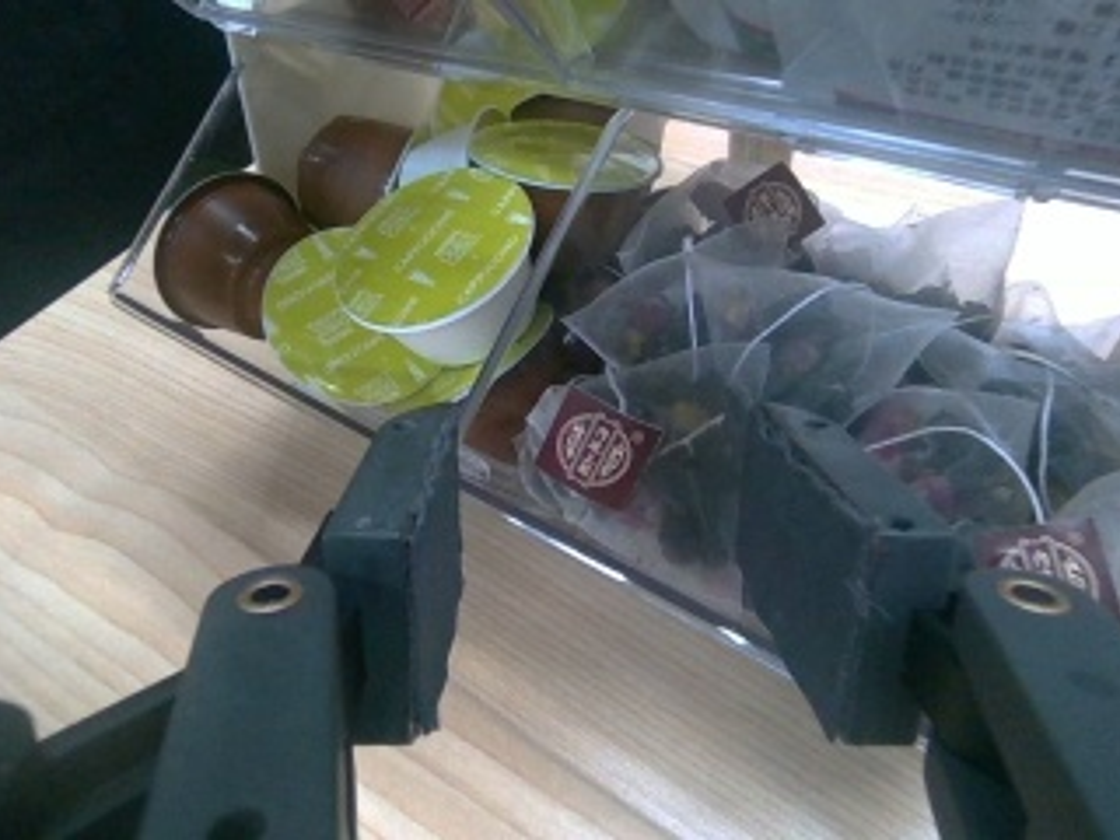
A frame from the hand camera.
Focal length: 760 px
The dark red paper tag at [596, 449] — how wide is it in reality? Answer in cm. 2.0 centimetres
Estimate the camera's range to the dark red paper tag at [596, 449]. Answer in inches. 5.9 inches
